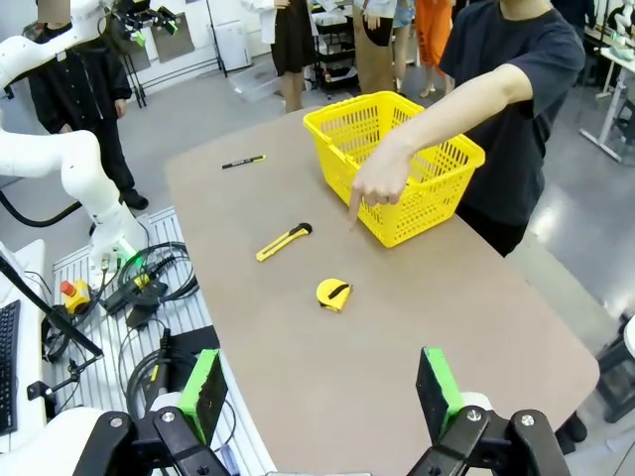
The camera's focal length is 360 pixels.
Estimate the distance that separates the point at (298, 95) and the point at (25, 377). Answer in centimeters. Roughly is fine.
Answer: 250
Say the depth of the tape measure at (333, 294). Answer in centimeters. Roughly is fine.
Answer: 67
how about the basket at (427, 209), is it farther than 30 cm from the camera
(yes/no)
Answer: yes
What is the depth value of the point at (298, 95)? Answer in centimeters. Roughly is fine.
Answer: 258
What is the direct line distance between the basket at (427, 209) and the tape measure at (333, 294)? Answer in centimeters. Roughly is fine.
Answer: 25
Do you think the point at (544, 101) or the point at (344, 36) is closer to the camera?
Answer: point at (544, 101)
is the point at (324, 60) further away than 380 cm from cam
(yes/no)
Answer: no
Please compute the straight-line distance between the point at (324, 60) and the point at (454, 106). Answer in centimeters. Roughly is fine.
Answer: 280
